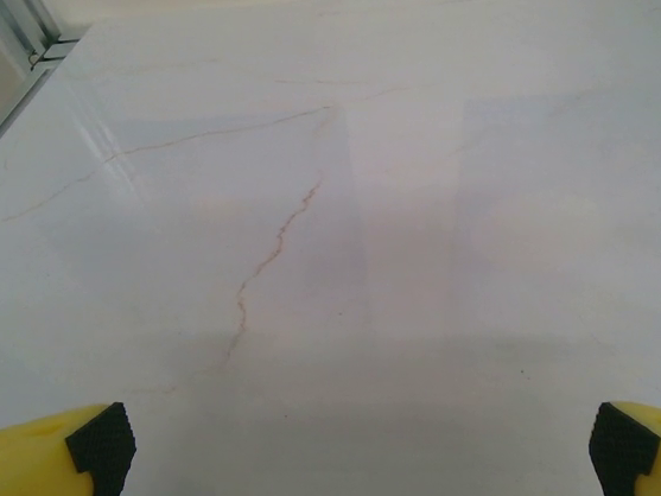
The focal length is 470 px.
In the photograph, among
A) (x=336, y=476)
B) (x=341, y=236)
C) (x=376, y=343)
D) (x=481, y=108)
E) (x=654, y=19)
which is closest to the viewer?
(x=336, y=476)

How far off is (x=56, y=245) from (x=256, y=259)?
0.10 meters

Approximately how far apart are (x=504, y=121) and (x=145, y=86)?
0.23 m

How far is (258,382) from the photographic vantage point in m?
0.17

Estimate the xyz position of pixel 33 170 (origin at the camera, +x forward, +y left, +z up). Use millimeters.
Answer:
(275, 171, 45)

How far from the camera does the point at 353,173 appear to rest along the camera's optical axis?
23.4 centimetres

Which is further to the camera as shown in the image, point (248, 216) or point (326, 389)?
point (248, 216)

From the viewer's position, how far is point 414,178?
22.6cm

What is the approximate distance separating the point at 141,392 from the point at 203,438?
0.106 ft

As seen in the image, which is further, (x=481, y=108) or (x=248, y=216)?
(x=481, y=108)

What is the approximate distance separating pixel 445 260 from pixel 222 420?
0.10 meters

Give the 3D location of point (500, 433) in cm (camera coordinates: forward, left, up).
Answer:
(14.5, -5.4, -5.9)

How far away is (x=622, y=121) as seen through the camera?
0.23m

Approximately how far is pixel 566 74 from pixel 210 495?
0.28 meters

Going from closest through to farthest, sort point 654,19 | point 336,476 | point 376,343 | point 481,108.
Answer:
point 336,476 → point 376,343 → point 481,108 → point 654,19

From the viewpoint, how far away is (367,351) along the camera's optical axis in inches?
6.73

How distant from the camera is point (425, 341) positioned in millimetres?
170

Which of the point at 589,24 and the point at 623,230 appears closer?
the point at 623,230

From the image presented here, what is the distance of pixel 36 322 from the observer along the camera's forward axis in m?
0.20

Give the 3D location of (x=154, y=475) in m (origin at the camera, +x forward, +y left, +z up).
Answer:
(0.154, 0.058, -0.075)

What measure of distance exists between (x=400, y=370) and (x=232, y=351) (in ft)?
0.21

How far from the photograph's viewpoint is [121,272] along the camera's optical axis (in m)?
0.21

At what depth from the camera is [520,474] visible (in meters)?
0.14
